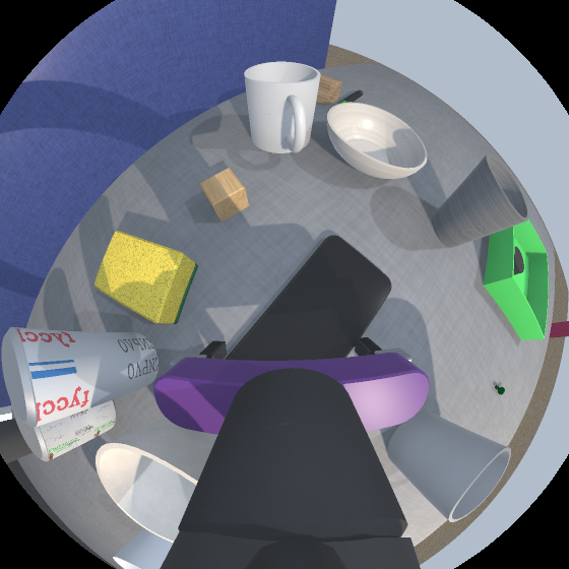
Prompt: Estimate the depth separation of the block at pixel (225, 194) relative to the can at pixel (84, 363). Reply in plain English.
Response: Just about 84 millimetres.

Prompt: What's the distance from my viewpoint to the sponge at pixel (146, 277)? Reply in plain English.
Response: Somewhere near 136 millimetres.

Prompt: Given 400 millimetres, is the bowl at pixel (375, 140) nearer the camera than that?
Response: Yes

